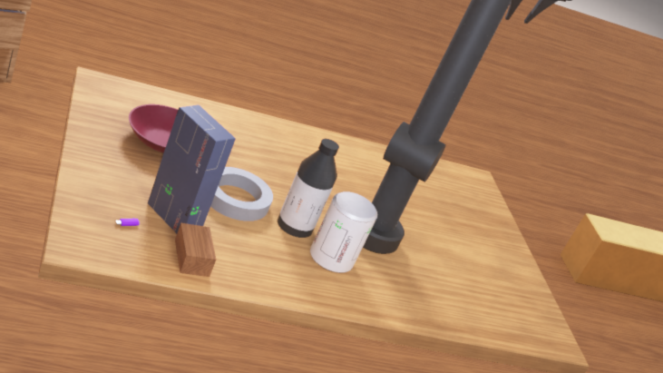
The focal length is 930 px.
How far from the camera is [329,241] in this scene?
1434 mm

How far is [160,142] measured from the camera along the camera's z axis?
1.581 m

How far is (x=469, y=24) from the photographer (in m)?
1.388

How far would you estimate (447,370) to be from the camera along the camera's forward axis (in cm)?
264.7

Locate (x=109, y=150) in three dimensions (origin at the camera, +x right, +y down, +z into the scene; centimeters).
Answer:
(-36.1, -5.9, 151.2)

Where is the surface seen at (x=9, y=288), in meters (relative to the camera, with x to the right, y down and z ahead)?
(-0.789, 0.249, 2.281)

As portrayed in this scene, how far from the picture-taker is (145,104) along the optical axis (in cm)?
160.6

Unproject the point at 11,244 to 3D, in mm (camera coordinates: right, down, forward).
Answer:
(-830, 150, 2411)

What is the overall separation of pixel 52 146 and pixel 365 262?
5.310ft

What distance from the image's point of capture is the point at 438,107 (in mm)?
1438

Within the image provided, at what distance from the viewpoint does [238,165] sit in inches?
63.77

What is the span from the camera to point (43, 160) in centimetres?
276.1

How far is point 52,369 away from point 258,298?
976 mm

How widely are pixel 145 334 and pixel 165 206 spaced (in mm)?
1005

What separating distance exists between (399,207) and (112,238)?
467mm

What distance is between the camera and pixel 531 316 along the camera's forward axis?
156.8cm

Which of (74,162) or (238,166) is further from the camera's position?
(238,166)

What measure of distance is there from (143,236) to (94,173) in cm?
15.5

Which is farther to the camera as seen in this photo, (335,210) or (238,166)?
(238,166)

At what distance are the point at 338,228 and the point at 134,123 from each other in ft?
1.354
